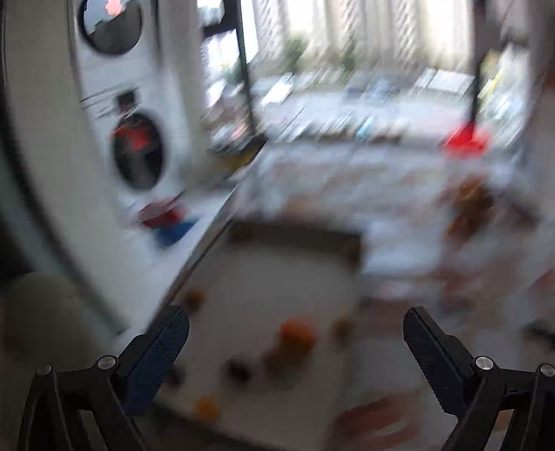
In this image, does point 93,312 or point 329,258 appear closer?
point 329,258

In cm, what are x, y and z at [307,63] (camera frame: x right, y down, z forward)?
(29.3, -174.0, 239.0)

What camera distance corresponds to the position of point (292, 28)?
2.134m

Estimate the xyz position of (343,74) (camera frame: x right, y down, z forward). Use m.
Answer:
(0.686, -1.648, 2.419)

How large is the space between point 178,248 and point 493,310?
1349 mm

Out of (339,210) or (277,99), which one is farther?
(277,99)

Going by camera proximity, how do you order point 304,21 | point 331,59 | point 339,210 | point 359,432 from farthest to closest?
1. point 331,59
2. point 304,21
3. point 339,210
4. point 359,432

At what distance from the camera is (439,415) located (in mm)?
160

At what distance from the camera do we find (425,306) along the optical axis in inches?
10.53

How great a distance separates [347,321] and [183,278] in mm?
206

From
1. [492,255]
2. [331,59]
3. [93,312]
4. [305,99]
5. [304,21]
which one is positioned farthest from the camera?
[305,99]

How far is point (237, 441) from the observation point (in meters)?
0.174

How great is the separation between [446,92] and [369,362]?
2.784 metres

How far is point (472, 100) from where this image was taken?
1356mm

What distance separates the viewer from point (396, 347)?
0.234 meters

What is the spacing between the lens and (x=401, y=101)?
7.850 feet

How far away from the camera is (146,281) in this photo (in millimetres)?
1050

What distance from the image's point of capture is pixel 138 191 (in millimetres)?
1320

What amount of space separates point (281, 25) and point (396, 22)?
1203 mm

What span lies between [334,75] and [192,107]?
5.438 ft

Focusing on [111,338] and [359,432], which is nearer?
[359,432]

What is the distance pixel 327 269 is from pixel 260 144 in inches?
63.53

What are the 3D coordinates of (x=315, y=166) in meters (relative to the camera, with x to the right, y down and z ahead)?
(0.090, -0.142, 0.606)
